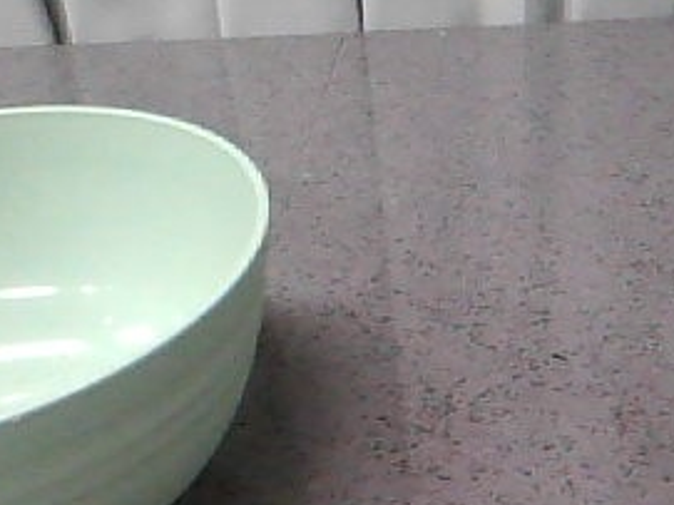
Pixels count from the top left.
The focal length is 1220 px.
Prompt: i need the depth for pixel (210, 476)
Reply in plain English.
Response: The depth is 16.0 inches.

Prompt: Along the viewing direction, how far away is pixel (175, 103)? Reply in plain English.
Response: 27.4 inches.

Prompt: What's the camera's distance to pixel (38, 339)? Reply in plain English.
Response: It's roughly 17.7 inches from the lens.

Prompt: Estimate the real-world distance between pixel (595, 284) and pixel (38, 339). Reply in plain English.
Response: That's roughly 8.5 inches.

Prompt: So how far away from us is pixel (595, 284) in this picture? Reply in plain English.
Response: Its depth is about 19.2 inches.

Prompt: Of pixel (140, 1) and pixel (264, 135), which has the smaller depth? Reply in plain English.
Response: That's pixel (264, 135).

